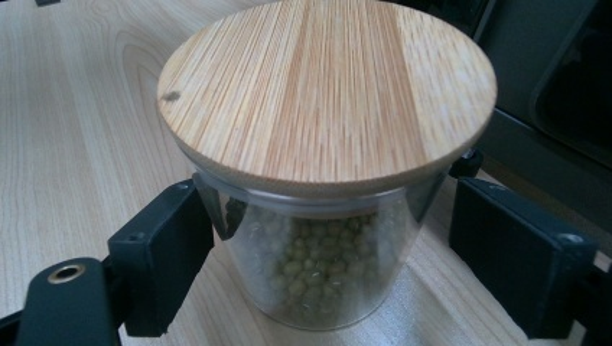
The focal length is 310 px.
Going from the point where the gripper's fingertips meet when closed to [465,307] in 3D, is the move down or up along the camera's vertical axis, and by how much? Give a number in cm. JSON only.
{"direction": "down", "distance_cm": 5.2}

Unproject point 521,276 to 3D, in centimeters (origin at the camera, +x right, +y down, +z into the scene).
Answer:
(4.8, 2.3, 6.9)

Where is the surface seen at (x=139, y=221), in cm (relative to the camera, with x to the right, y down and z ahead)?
(-3.7, 1.1, 6.9)

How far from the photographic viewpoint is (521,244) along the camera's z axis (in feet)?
0.224

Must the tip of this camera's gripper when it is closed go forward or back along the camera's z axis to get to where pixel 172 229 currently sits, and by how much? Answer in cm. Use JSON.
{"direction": "back", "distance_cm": 4.1}

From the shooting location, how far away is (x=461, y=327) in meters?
0.130

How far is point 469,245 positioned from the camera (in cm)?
8.8

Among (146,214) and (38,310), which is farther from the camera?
(146,214)

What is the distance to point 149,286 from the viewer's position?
2.52 inches

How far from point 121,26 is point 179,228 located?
0.385m

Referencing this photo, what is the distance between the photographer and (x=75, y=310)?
4.9 centimetres

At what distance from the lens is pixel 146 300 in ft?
0.214

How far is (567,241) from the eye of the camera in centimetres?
6.1

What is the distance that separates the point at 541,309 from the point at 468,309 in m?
0.081

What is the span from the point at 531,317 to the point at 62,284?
0.306 ft

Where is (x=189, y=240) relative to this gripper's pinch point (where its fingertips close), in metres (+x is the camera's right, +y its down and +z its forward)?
(-0.039, 0.011, -0.032)

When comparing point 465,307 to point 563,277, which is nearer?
point 563,277

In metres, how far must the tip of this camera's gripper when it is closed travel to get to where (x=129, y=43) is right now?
0.322

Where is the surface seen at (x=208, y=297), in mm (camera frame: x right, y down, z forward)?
(-43, 56, 140)

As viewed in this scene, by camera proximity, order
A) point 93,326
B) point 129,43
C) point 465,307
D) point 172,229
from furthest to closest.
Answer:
point 129,43, point 465,307, point 172,229, point 93,326

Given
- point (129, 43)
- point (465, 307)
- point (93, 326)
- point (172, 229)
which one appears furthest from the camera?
point (129, 43)

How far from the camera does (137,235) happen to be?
0.064 m

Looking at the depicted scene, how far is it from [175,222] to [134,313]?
20 millimetres

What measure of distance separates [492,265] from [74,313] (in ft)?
0.292

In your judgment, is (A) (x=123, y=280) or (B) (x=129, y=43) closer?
(A) (x=123, y=280)

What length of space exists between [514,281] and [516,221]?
14 millimetres

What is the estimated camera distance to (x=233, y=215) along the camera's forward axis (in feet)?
0.227
